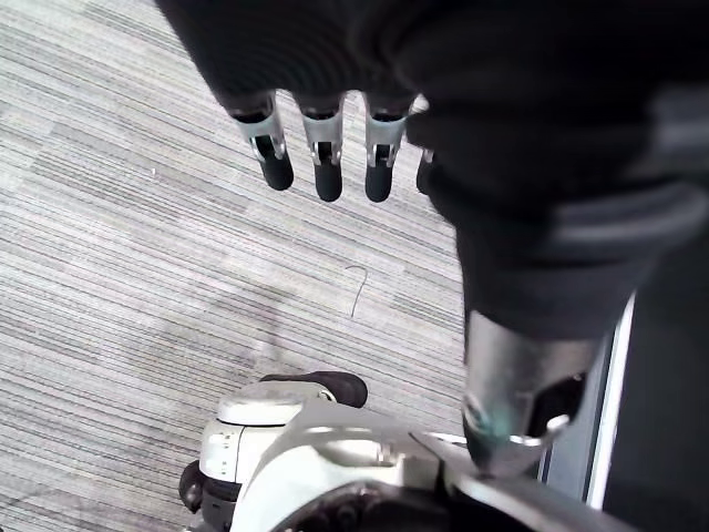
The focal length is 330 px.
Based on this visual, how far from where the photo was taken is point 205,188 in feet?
1.96

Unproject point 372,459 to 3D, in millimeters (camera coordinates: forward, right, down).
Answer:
(120, 3, 66)

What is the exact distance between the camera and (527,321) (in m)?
0.07

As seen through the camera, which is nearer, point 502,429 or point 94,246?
point 502,429

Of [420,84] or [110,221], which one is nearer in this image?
[420,84]

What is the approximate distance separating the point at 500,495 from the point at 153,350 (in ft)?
1.91

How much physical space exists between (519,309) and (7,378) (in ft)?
2.36

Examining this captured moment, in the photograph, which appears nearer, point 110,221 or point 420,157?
point 110,221

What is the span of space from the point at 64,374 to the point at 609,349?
2.786 ft

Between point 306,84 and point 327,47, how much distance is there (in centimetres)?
1.6

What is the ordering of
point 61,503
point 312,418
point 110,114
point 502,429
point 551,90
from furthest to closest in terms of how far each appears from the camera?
1. point 110,114
2. point 61,503
3. point 312,418
4. point 502,429
5. point 551,90

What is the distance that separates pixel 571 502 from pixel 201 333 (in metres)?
0.57

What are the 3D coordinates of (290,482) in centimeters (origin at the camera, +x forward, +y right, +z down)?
(12.7, -2.8, 7.8)

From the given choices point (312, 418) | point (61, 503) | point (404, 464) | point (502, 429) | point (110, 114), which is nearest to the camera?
point (502, 429)

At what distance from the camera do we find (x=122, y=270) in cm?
54.7

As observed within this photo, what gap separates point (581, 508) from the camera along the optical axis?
3.81 inches

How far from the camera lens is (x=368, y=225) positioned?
653mm

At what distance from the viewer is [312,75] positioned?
0.08 meters

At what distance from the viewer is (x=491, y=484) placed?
10.2 centimetres

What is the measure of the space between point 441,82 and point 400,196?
63.6 centimetres

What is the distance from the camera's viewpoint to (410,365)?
2.041 feet

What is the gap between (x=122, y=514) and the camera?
49.2cm

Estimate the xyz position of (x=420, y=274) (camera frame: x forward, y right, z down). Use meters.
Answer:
(0.659, 0.112, -0.004)
